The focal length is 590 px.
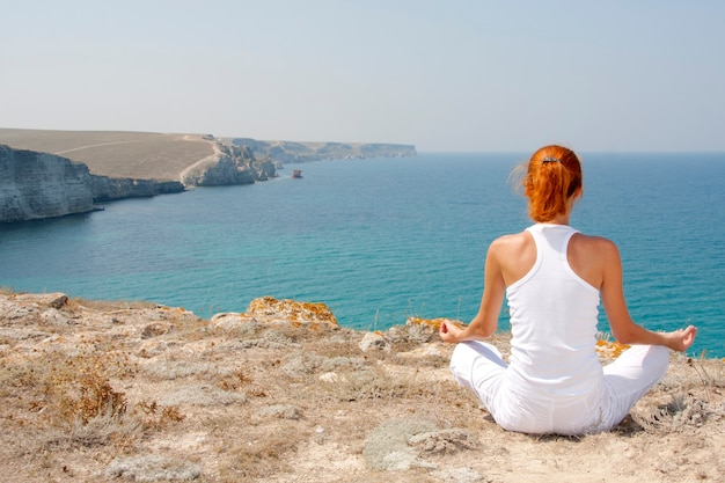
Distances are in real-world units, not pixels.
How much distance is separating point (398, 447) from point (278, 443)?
38.7 inches

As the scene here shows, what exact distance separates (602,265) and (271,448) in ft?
9.30

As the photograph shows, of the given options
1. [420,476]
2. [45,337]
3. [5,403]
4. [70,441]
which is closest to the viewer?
[420,476]

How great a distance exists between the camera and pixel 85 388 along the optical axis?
18.0 ft

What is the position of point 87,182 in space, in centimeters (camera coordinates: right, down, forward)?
(-3584, -770, 7638)

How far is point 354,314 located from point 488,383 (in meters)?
22.5

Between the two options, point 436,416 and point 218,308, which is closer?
point 436,416

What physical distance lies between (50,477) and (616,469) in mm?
3975

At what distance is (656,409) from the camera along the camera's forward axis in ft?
15.1

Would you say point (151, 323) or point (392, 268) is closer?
point (151, 323)

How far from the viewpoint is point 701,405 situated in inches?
184

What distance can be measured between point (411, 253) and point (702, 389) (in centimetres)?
3618

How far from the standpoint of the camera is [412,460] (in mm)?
4289

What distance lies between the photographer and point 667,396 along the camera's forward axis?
5.59m

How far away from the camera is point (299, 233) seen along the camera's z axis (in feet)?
172

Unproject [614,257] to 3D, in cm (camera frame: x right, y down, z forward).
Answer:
(168, 11, 390)

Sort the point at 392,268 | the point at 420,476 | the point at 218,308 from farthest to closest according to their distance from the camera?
the point at 392,268, the point at 218,308, the point at 420,476

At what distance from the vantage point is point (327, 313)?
35.0 ft

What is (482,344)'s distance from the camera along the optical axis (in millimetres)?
4906

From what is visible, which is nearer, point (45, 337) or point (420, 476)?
point (420, 476)

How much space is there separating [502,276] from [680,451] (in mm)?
1728

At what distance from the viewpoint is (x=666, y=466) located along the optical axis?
393 centimetres

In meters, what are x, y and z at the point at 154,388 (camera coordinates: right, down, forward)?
(-2.27, 1.60, 6.39)
